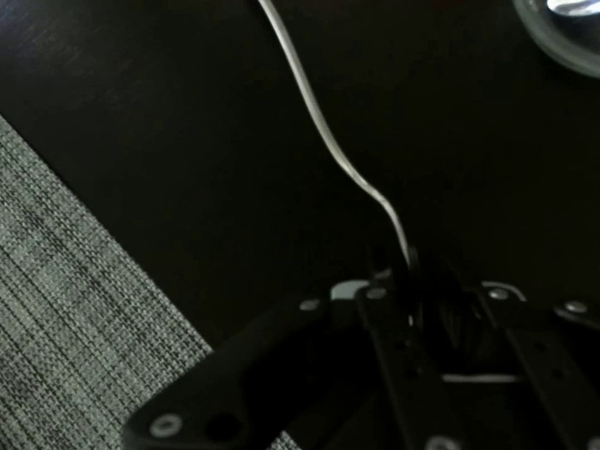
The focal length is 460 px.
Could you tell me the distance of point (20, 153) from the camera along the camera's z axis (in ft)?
0.696

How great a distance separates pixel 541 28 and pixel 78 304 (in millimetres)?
219

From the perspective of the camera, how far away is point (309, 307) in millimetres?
118

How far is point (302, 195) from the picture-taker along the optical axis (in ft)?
0.614

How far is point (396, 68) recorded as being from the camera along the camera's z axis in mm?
190

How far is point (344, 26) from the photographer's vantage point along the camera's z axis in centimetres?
19.8

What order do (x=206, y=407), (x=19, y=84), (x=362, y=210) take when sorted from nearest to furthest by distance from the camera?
(x=206, y=407) < (x=362, y=210) < (x=19, y=84)

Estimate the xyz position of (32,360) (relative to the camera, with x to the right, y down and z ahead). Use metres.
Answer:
(-0.108, 0.055, 0.192)

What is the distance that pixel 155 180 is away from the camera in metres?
0.200

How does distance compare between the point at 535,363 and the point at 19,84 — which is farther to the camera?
the point at 19,84

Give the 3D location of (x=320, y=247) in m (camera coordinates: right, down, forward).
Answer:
(0.008, 0.009, 0.182)

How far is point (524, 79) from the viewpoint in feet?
0.588

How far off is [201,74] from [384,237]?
109mm

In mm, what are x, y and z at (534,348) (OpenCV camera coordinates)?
(49, 26, 93)

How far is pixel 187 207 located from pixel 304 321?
10.0 cm

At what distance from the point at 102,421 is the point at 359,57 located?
0.588 ft

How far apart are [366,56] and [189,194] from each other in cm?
9.5

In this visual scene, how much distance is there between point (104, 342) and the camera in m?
0.189

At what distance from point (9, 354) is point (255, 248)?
4.32 inches

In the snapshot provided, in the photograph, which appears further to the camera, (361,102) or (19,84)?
(19,84)

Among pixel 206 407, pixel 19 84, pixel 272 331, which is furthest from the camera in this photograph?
pixel 19 84

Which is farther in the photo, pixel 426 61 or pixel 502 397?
pixel 426 61

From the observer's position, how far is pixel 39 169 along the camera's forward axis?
20.9 cm
